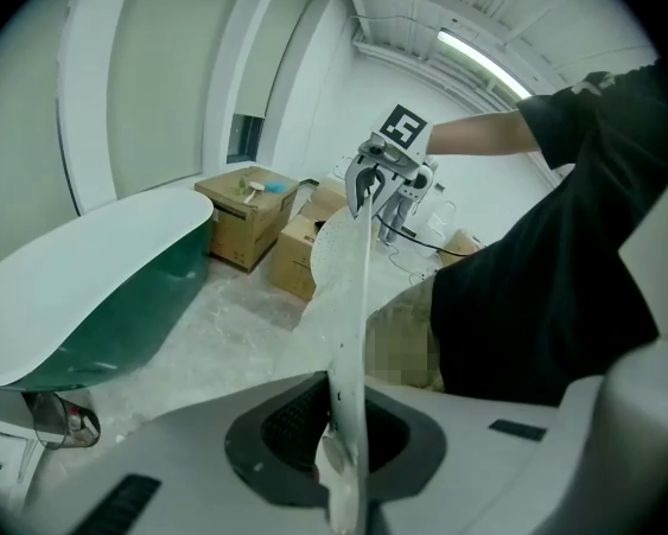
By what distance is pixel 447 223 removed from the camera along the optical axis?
9.669 feet

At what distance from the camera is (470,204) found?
2847mm

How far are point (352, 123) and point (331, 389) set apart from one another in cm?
353.8

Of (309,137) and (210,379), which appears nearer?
(210,379)

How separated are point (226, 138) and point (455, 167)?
133.30 inches

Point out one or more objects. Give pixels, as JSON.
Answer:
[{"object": "mat", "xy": [351, 333]}]

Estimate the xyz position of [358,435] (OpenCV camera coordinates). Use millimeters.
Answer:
(14, 87, 70)

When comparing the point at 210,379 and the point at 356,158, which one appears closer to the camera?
the point at 356,158

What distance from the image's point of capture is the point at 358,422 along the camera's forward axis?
7.1 cm

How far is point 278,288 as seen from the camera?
1246mm

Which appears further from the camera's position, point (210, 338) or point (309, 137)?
point (309, 137)

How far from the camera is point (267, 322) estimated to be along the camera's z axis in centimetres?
101.1

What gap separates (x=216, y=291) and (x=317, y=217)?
83.2cm

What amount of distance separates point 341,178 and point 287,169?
0.981 meters

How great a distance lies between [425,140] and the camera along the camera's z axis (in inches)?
8.59

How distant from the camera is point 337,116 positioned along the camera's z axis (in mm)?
2540

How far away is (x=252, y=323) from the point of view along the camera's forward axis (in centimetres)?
96.4

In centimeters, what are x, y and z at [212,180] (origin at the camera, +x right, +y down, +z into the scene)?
(-75.2, -55.9, 94.0)
